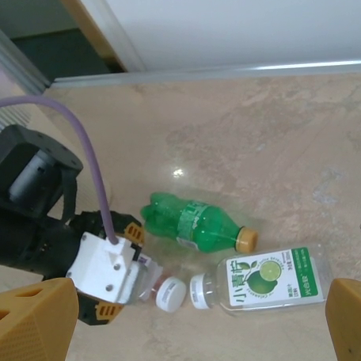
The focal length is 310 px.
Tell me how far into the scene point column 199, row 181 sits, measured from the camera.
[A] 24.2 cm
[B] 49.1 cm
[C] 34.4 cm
B
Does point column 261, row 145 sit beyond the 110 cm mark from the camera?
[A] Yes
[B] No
B
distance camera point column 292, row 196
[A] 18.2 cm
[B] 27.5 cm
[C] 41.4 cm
C
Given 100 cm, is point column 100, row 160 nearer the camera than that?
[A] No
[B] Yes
B
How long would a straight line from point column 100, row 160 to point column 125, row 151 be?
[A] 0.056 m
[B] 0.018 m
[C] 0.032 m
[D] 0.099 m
A
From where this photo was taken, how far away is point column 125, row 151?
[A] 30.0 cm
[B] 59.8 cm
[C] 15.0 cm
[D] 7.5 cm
B
